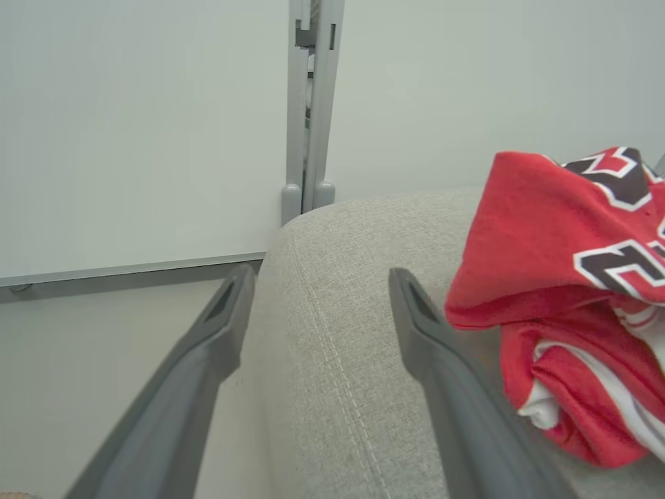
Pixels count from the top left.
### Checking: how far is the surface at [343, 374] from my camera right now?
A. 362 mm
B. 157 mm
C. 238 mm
C.

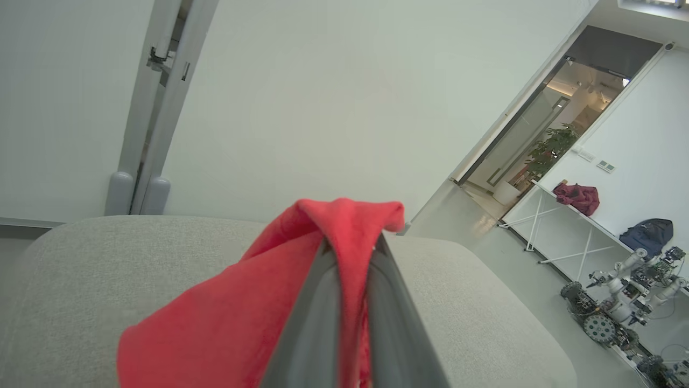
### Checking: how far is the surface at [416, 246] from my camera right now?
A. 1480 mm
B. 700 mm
B.

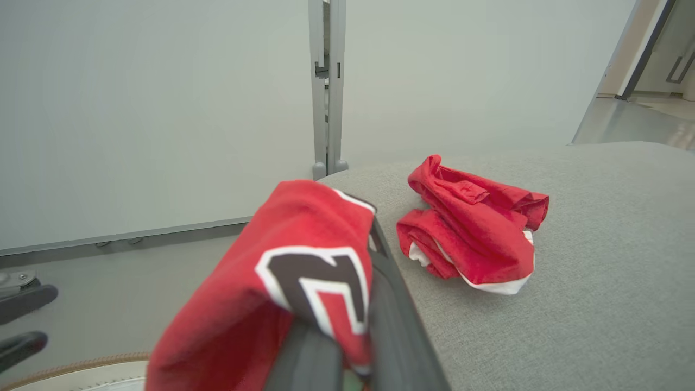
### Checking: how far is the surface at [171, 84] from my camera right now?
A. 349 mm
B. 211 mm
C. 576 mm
C.

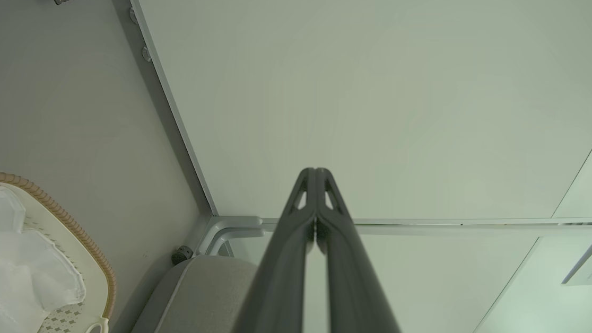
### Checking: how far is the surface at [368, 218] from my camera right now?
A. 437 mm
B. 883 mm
B.

